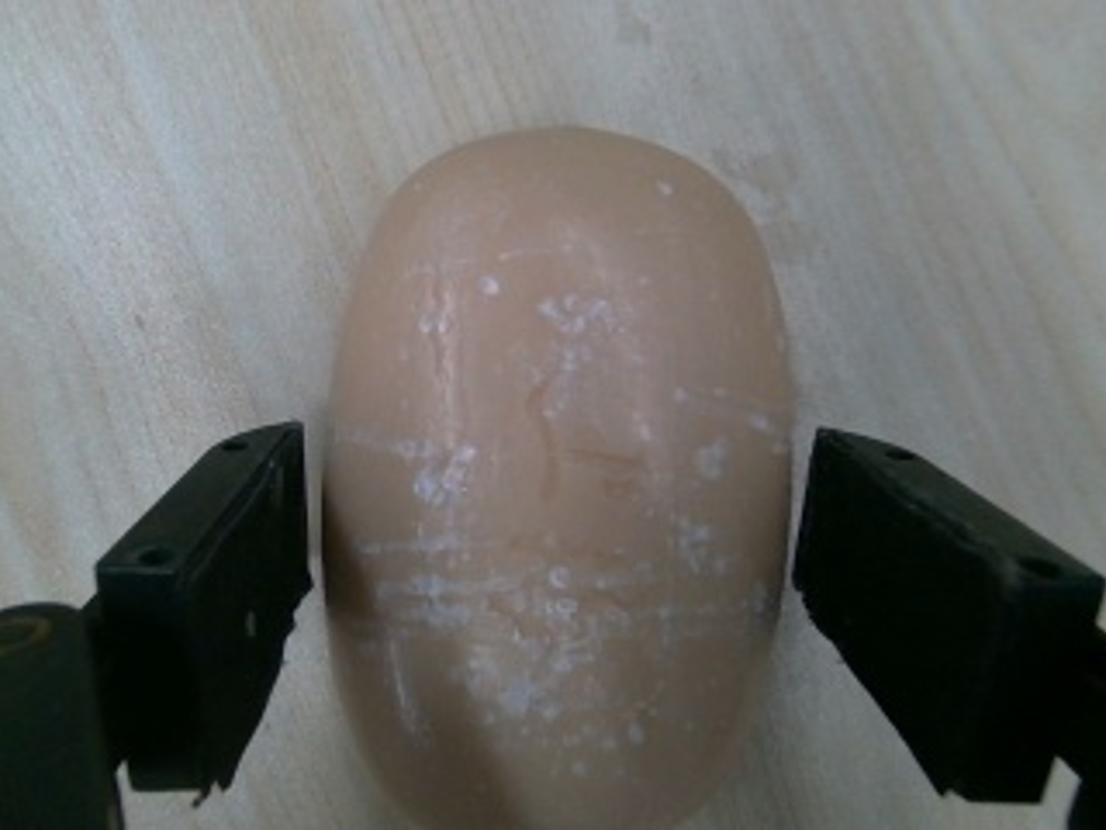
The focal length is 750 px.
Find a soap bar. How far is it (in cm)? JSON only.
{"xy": [558, 458], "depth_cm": 7.0}
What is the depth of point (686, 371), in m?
0.07
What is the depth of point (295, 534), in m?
0.09
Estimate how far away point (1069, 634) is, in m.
0.06
